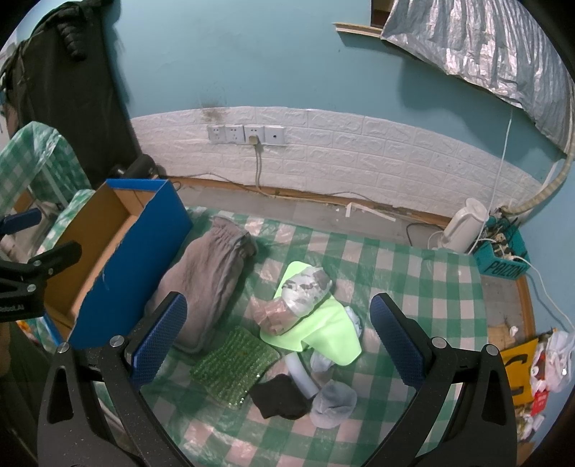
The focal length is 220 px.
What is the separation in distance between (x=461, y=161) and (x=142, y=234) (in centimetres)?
101.1

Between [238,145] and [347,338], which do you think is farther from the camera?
[238,145]

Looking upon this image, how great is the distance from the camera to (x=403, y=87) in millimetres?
514

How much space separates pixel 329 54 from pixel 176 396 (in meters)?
0.89

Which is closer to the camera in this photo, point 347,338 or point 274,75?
point 347,338

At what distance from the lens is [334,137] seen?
74.6 centimetres

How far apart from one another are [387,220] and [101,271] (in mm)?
989

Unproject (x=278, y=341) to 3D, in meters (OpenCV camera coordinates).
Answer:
(0.001, 0.152, 0.282)

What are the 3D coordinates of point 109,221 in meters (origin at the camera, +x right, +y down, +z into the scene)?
(-0.390, -0.025, 0.406)

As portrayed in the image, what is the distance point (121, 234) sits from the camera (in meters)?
0.42

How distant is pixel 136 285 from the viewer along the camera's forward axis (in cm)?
27.7

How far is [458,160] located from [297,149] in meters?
0.66

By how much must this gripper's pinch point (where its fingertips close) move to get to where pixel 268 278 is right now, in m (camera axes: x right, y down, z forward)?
(-0.016, 0.037, 0.218)

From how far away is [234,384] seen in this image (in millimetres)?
236

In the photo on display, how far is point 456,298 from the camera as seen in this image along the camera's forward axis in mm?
282

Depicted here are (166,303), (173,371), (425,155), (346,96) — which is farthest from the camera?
(425,155)

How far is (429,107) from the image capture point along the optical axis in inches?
20.75

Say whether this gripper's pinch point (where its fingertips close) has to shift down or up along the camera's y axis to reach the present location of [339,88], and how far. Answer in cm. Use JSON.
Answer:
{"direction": "up", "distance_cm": 50.9}

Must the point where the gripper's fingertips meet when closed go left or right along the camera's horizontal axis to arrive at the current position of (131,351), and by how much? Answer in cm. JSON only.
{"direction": "left", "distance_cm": 5.3}

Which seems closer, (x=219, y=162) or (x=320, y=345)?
(x=320, y=345)

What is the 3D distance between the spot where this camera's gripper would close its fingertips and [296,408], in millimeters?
171

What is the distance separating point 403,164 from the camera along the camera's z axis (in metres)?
0.73

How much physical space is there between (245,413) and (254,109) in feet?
2.85

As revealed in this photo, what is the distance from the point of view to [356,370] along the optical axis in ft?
0.82

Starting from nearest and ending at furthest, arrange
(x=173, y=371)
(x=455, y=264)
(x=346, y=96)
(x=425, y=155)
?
(x=173, y=371) < (x=455, y=264) < (x=346, y=96) < (x=425, y=155)

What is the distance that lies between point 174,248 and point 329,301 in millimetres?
270

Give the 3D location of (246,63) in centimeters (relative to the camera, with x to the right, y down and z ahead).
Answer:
(-10.9, -58.4, 59.7)
